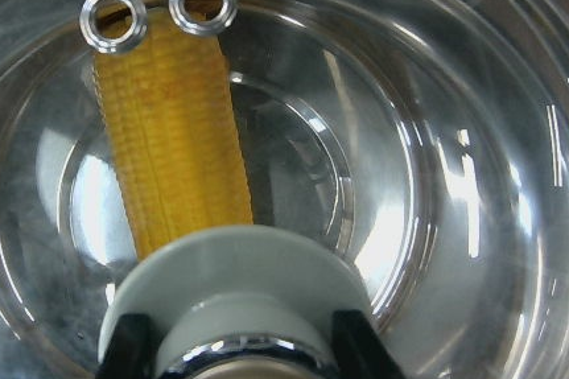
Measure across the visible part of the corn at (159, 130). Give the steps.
True size ≈ 4.8 cm
Edges: (109, 143), (234, 113)
Apparent size = √((234 − 109)² + (143 − 113)²) = 129 px
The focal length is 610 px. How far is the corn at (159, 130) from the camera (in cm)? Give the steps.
Distance from the camera = focal length × true size ÷ apparent size = 610 × 4.8 ÷ 129 = 22.7 cm
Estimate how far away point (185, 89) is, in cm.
21.5
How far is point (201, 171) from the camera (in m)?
0.222
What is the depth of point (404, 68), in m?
0.217
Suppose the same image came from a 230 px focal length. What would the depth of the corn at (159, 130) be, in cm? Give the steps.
Distance from the camera = focal length × true size ÷ apparent size = 230 × 4.8 ÷ 129 = 8.6 cm
